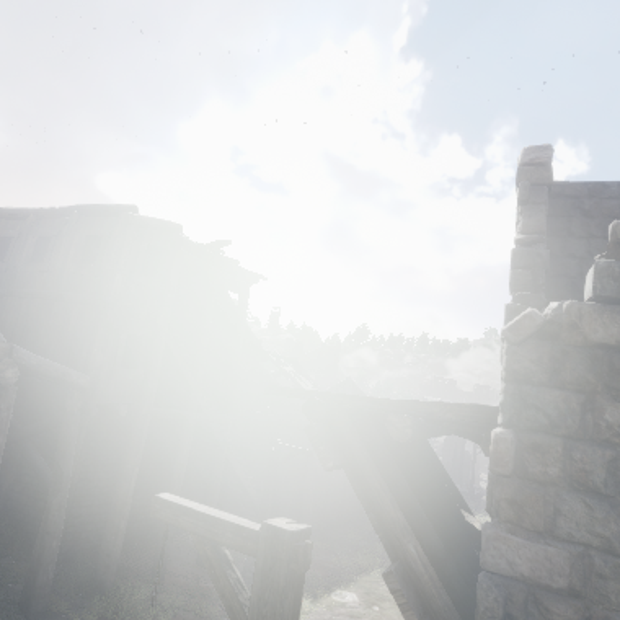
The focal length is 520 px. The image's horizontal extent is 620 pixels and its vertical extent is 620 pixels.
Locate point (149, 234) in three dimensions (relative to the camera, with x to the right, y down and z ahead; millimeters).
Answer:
(-5044, -2409, 15870)

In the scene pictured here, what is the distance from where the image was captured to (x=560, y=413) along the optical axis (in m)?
4.95

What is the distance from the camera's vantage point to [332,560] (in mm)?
23343

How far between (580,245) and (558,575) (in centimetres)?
732

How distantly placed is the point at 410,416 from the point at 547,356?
1.46 meters

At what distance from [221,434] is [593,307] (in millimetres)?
16674

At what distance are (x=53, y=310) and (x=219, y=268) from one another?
19.2 ft

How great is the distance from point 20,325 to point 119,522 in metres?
6.60

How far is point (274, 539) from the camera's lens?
412 cm

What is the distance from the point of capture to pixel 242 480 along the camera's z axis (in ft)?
69.9

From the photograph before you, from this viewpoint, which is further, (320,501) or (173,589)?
(320,501)

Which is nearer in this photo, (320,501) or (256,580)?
(256,580)

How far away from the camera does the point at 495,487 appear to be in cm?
508

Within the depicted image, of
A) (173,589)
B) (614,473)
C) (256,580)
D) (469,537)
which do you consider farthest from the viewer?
(173,589)

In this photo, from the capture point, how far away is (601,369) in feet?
16.1

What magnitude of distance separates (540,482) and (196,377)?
578 inches

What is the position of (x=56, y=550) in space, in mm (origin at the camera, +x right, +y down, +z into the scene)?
(-6176, 5742, 13021)

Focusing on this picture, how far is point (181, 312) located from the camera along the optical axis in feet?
67.7

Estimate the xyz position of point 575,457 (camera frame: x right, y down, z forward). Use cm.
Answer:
(229, 125, 485)

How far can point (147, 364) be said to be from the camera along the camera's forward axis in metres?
16.2

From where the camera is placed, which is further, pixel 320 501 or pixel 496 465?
pixel 320 501

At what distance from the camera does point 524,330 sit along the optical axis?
16.8ft

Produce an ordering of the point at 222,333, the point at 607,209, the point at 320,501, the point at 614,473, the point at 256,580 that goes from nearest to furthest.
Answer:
the point at 256,580 → the point at 614,473 → the point at 607,209 → the point at 222,333 → the point at 320,501
